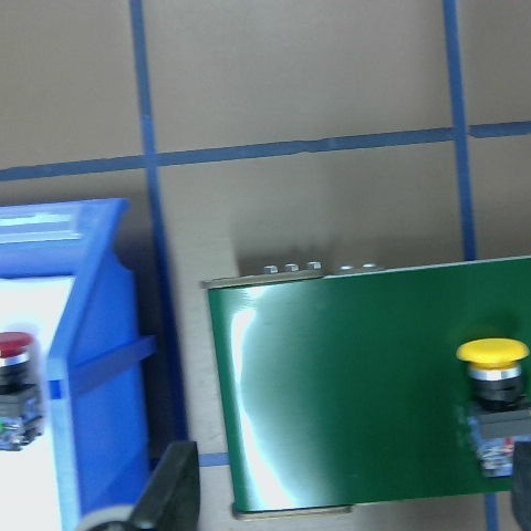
Input: If the arm must stay on the far side of the red-capped button at pixel [3, 343] from the yellow-capped button at pixel [492, 353], which side of the red-capped button at pixel [3, 343] should it be on, left or right?
Output: left
Input: Which piece, right or left, would the red-capped button at pixel [3, 343] land in if the picture were sliced top to bottom at a point between the yellow-capped button at pixel [492, 353] and the red-capped button at pixel [3, 343]?
Output: left
